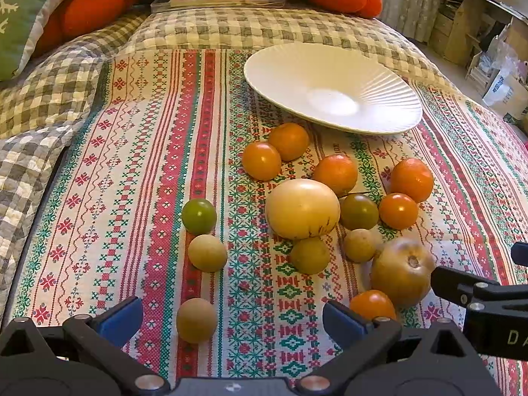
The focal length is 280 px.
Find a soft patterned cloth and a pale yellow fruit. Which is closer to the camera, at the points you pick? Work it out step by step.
Soft patterned cloth: pixel (175, 122), depth ≈ 30.0 cm
Pale yellow fruit: pixel (206, 252), depth ≈ 19.3 cm
Depths: 19.3 < 30.0
Closer to the camera: pale yellow fruit
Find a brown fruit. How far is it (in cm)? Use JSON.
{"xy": [401, 268], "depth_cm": 16.3}
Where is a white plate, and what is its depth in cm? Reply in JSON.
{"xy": [336, 88], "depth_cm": 31.6}
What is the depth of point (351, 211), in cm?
20.8
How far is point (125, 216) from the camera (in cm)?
23.3
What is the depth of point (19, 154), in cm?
22.3
